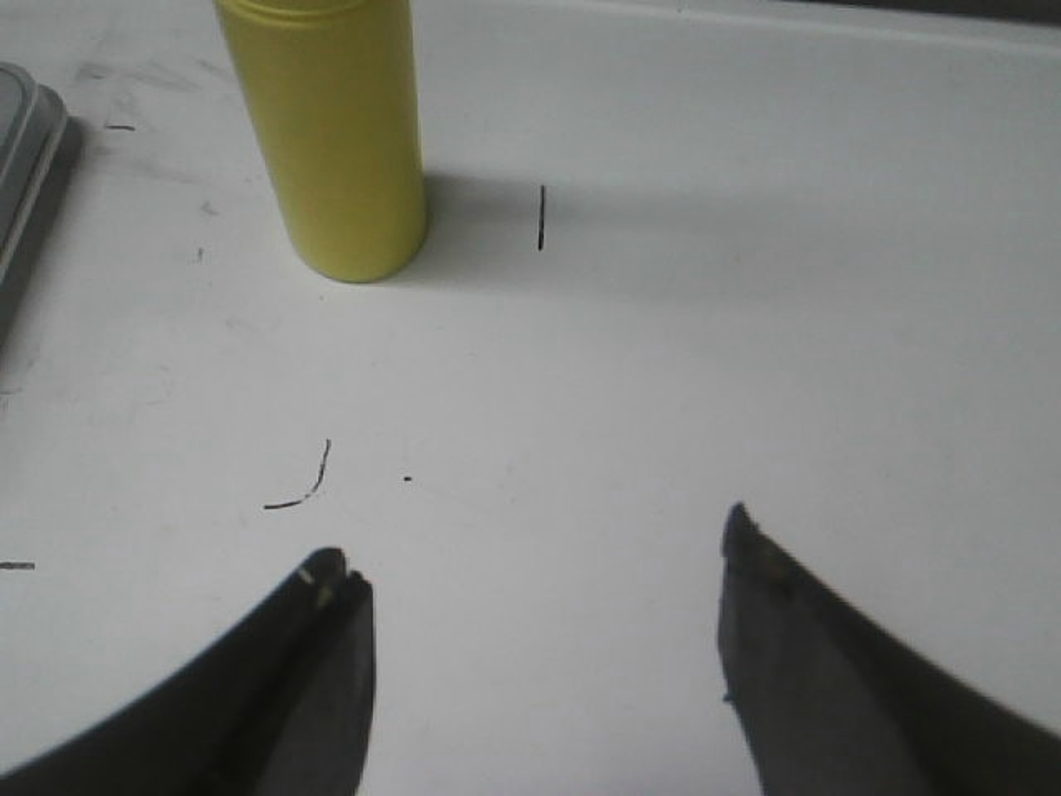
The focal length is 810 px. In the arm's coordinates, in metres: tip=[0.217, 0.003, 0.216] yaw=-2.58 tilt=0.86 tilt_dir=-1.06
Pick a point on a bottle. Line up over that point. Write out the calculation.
Bottle: pixel (325, 70)
Going straight down, the gripper lands at: (521, 739)
Gap right in the image: about -0.063 m
Gap up in the image: about 0.187 m
Image right, in the arm's axes = (cos(yaw), sin(yaw)) = (cos(-2.58), sin(-2.58)) = (-0.846, -0.533)
Image up, in the arm's axes = (-sin(yaw), cos(yaw)) = (0.533, -0.846)
Move = gap right * image right + gap up * image up = -0.063 * (-0.846, -0.533) + 0.187 * (0.533, -0.846) = (0.153, -0.125) m
New position = tip + move = (0.217, 0.003) + (0.153, -0.125) = (0.370, -0.122) m
Length of the move = sqrt(0.153^2 + (-0.125)^2) = 0.198 m
Lined up already (within 0.02 m)? 0.198 >= 0.02, so no
